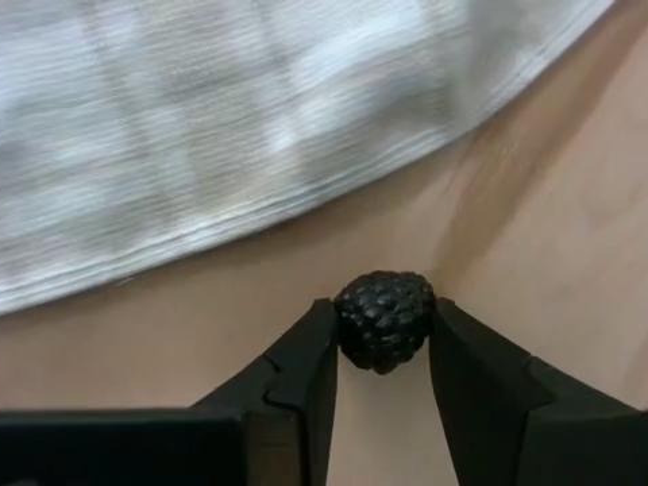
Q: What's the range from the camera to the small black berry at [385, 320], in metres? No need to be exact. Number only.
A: 0.10
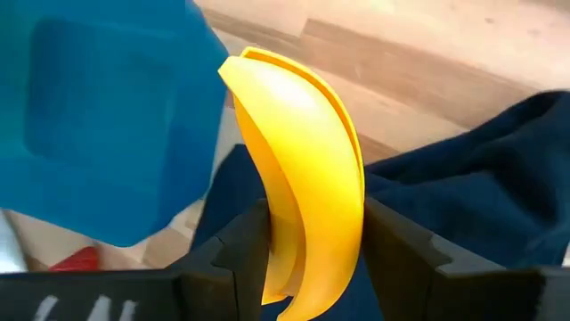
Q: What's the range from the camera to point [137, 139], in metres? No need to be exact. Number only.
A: 0.21
